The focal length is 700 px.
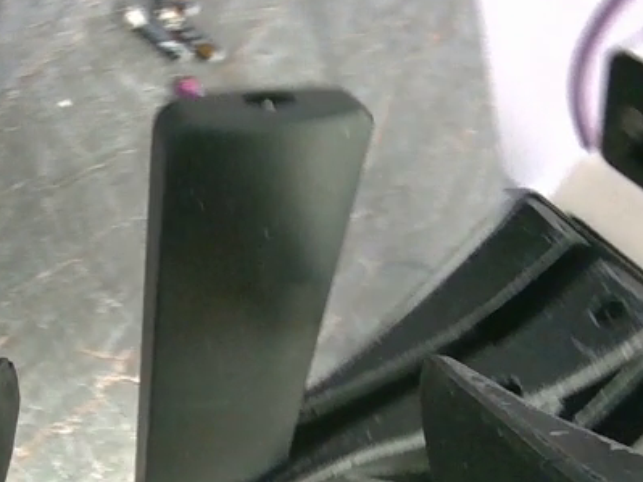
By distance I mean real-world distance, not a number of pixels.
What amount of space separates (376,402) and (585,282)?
0.062 m

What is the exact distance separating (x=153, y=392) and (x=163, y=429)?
0.012 meters

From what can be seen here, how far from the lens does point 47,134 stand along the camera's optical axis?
294 mm

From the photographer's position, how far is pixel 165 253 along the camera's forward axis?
0.382 ft

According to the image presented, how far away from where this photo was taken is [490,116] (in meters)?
0.691

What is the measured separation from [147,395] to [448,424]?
59 millimetres

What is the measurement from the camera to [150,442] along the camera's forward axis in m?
0.145

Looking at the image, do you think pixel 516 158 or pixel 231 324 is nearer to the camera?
pixel 231 324

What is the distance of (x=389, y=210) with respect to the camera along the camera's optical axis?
0.537 meters

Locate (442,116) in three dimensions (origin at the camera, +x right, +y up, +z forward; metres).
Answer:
(0.097, 0.102, 0.606)

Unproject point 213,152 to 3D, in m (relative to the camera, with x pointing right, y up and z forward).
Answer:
(-0.017, 0.014, 0.108)

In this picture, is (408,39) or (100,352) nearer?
(100,352)

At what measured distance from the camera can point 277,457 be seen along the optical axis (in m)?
0.167

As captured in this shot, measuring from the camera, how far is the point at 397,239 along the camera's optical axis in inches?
21.53

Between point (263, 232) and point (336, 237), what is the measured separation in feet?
0.054

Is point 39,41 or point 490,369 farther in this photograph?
point 39,41

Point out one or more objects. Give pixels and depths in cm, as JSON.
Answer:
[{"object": "batteries", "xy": [166, 24], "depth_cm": 34.5}, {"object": "remote", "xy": [242, 316], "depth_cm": 13.1}]

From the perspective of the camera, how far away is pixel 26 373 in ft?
0.934
